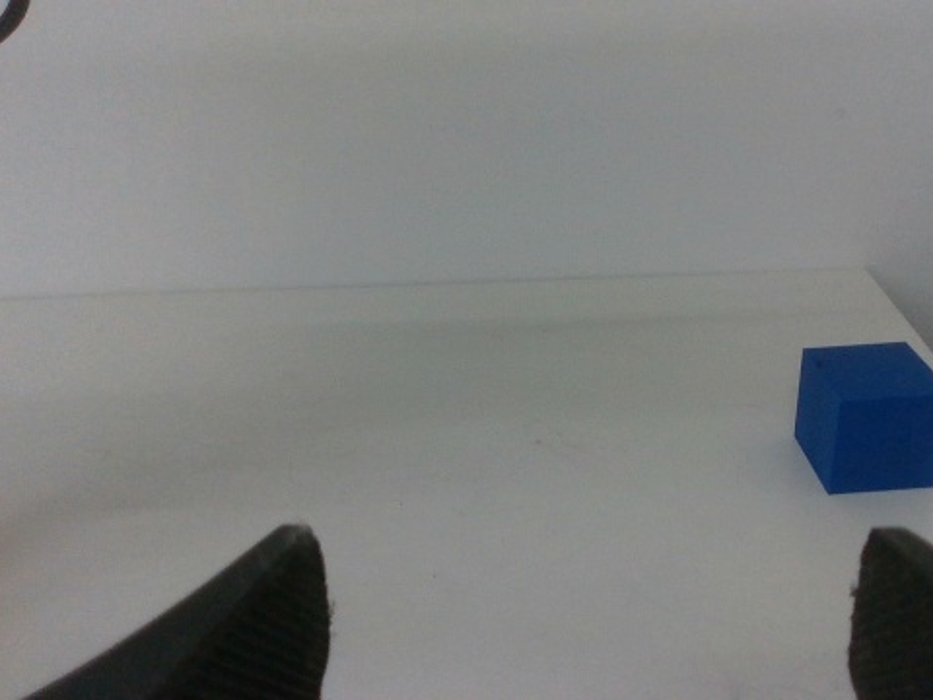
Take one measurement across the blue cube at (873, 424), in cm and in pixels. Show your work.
Physical size ≈ 6.9 cm
Edge pixels: (873, 345), (873, 490)
Apparent size = 490 − 345 = 145 px
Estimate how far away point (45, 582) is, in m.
0.374
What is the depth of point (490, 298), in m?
0.626
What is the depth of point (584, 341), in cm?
55.5
